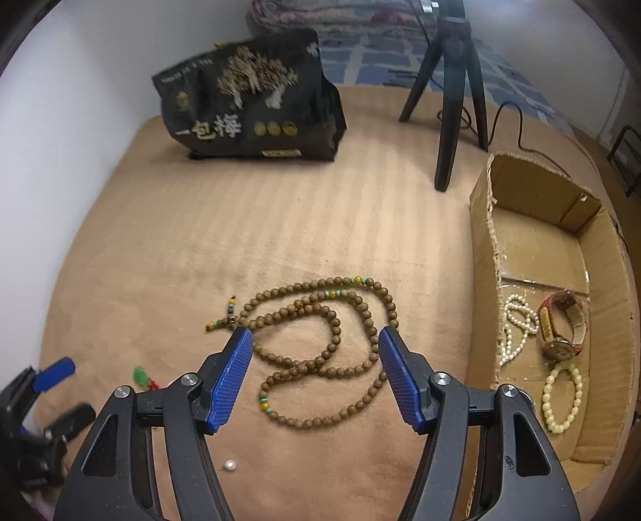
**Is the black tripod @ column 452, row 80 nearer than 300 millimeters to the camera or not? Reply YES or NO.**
YES

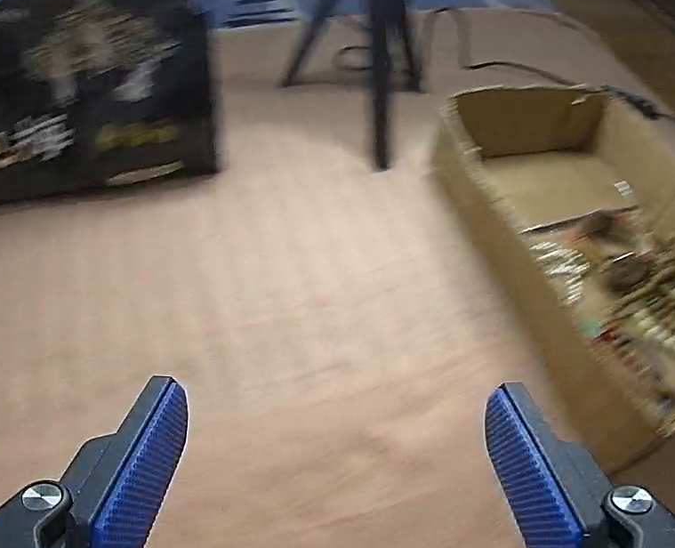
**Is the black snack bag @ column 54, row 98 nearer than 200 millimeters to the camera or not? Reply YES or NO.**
NO

